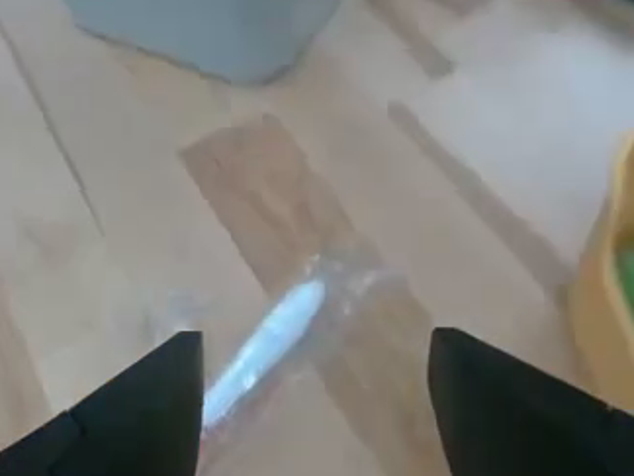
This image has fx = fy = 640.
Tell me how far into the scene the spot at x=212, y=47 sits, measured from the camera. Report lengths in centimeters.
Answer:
28.0 centimeters
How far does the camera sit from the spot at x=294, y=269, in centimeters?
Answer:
24.7 centimeters
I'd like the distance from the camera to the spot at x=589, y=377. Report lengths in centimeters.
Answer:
22.8 centimeters
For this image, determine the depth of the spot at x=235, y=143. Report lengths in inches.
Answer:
10.9 inches
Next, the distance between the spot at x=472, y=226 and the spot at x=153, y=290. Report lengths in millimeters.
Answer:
128 millimeters
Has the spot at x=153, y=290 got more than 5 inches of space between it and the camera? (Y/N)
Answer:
Y
